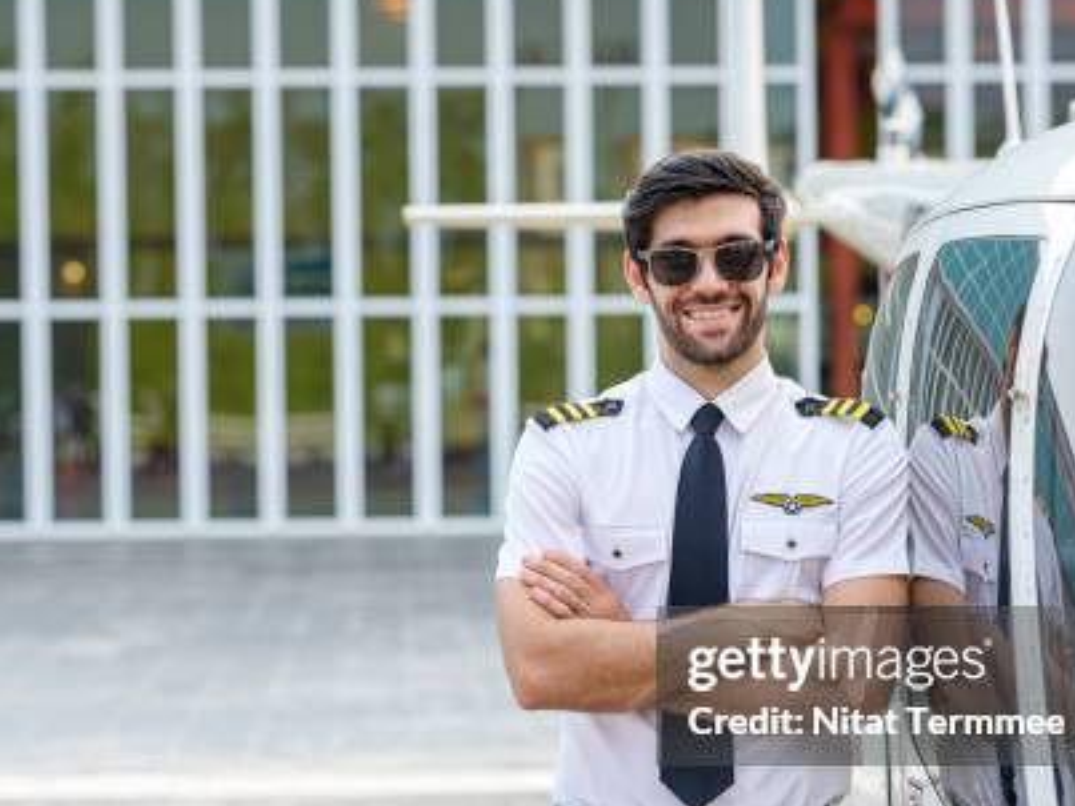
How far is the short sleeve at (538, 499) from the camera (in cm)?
334.2
